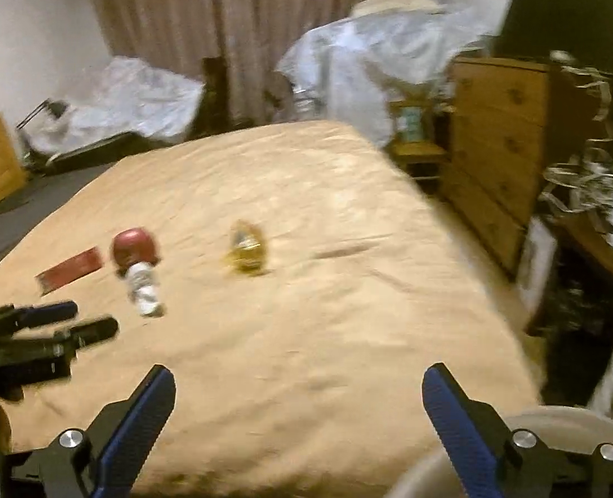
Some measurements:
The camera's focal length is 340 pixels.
(1) Where along the depth axis is the spot at (152,195), counting from the camera?
[A] 3726 mm
[B] 1796 mm
[C] 866 mm
Solution: [C]
(2) Distance of the spot at (121,288) from the lens?
[A] 472 mm
[B] 813 mm
[C] 1401 mm
[D] 2413 mm
Solution: [A]
(3) Could you tell me how far apart the spot at (106,358) and the spot at (430,152) really are?
[A] 4730 mm
[B] 2941 mm
[C] 1137 mm
[D] 1828 mm
Solution: [D]
(4) Measure how far the spot at (211,401) and the spot at (152,195) are from each other.
[A] 730 mm
[B] 1555 mm
[C] 500 mm
[D] 1065 mm
Solution: [A]
(5) Work out how far the spot at (148,333) is from the camera's viewpoint.
[A] 261 mm
[B] 553 mm
[C] 380 mm
Solution: [C]
(6) Work out whether the spot at (106,358) or the spot at (533,420) is the more distant one.
[A] the spot at (106,358)
[B] the spot at (533,420)
Solution: [A]
